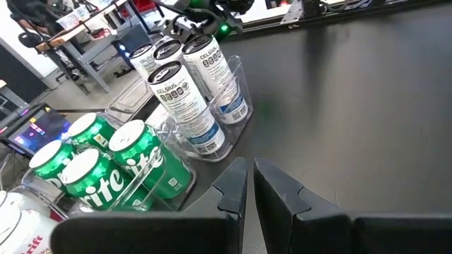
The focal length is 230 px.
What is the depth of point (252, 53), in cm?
61.0
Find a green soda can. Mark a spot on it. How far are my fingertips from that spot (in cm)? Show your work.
Where the fingertips would meet: at (249, 169), depth: about 11.0 cm
Green soda can: at (54, 156), depth: about 35.8 cm
Ahead = object depth - fingertip depth = 35.8 - 11.0 = 24.8 cm
Right of the fingertips: about -28.6 cm
Down from the fingertips: about 2.4 cm
Straight-line distance = sqrt(ahead^2 + right^2 + down^2) = sqrt(24.8^2 + (-28.6)^2 + 2.4^2) = 37.9 cm
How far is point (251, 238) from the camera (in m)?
0.28
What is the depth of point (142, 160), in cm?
30.1
